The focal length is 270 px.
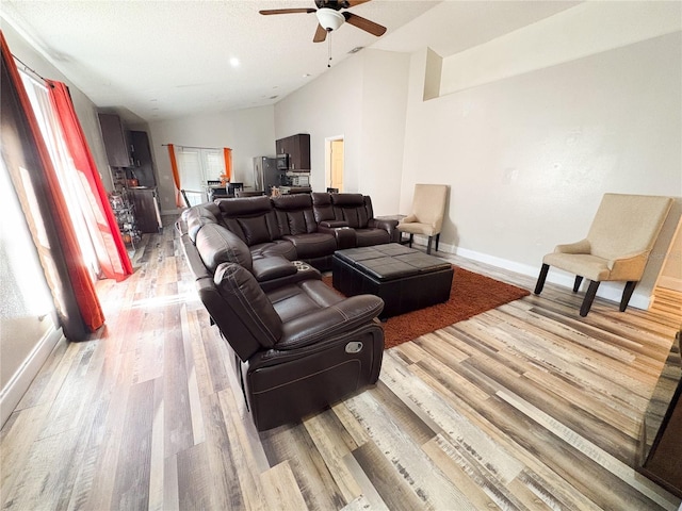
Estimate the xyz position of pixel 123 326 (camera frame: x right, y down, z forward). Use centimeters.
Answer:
(-183, 60, 224)

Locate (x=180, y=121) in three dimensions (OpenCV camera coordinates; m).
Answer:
(-4.45, -3.71, 7.38)

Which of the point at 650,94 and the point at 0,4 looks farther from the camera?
the point at 650,94

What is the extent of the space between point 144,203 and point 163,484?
5.55 meters

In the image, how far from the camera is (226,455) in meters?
1.23

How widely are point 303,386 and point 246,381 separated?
0.89 ft

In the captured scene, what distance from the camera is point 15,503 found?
104 cm

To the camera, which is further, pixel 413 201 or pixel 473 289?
pixel 413 201

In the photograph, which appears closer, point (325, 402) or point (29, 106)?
point (325, 402)

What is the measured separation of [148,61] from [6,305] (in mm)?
3173

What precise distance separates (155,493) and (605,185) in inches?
166

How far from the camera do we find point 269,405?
122 centimetres

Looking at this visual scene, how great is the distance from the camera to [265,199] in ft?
11.4

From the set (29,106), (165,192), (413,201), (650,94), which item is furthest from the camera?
(165,192)

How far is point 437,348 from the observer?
199 centimetres

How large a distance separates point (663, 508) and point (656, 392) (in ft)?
1.46

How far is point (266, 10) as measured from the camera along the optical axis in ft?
7.84

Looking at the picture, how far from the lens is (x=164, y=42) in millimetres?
2855

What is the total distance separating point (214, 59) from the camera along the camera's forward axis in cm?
349

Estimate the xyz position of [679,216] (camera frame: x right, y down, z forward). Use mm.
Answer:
(2999, -345, 2359)

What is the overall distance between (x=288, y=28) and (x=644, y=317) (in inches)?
183

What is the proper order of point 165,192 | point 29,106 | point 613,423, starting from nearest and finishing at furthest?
1. point 613,423
2. point 29,106
3. point 165,192

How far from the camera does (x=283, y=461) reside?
47.7 inches
